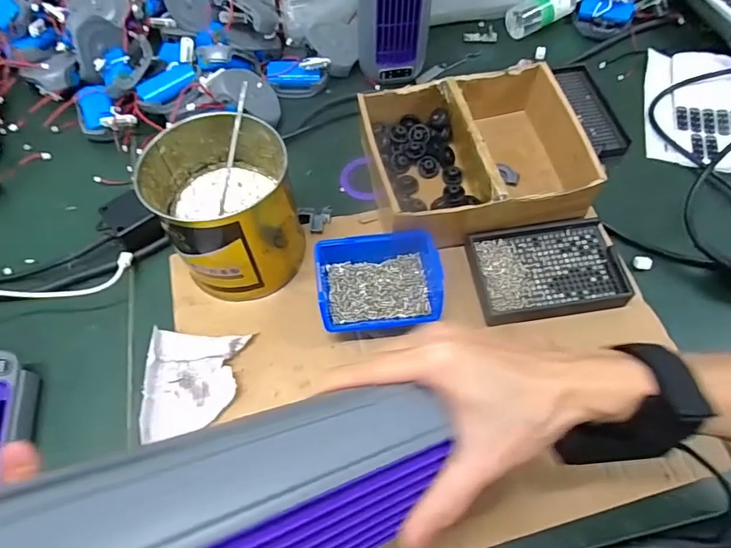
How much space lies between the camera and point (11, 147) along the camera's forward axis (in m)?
0.560

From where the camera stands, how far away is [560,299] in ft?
1.501

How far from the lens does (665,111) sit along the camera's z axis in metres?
0.594

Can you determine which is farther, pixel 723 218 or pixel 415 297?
pixel 723 218

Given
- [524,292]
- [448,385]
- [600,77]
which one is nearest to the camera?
[448,385]

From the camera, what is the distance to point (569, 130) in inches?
19.19

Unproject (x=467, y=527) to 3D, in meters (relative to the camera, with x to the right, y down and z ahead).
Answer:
(0.078, 0.195, 0.377)

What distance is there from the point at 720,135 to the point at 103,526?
68.2cm

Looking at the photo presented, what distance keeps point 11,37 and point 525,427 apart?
2.341 feet

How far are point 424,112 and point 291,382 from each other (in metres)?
0.326

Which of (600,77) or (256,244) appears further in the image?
(600,77)

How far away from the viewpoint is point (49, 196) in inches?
21.19

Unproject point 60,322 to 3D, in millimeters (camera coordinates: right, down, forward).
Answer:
(-289, 46, 465)

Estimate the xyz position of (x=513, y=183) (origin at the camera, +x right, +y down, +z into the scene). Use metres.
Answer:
(0.160, -0.098, 0.531)

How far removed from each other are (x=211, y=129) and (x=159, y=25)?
30.3 cm

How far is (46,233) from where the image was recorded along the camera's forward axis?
20.24 inches

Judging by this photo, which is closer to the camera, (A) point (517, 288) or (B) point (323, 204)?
(A) point (517, 288)

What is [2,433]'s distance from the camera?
384 millimetres

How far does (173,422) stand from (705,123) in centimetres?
66.1

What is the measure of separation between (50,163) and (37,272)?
148mm

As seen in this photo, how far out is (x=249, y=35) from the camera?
61.8cm

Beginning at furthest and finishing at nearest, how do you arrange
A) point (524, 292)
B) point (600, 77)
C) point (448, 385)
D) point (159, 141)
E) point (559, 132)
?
point (600, 77), point (559, 132), point (524, 292), point (159, 141), point (448, 385)

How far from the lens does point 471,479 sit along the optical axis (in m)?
0.253
